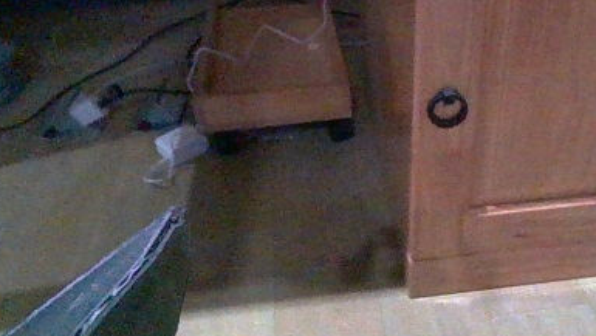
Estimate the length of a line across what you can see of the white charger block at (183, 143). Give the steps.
True span ≈ 7.6 cm
Edges: (161, 155), (201, 135)
Span in pixels = √((201 - 161)² + (155 - 135)²) = 45 px
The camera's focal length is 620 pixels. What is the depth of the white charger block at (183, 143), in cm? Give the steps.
Depth = focal length × true span / span in pixels = 620 × 7.6 / 45 = 104.7 cm
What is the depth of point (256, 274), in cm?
82.9
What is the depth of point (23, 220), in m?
0.94
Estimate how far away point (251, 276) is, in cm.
82.7
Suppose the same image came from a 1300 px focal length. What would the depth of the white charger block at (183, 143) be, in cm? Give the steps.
Depth = focal length × true span / span in pixels = 1300 × 7.6 / 45 = 219.6 cm
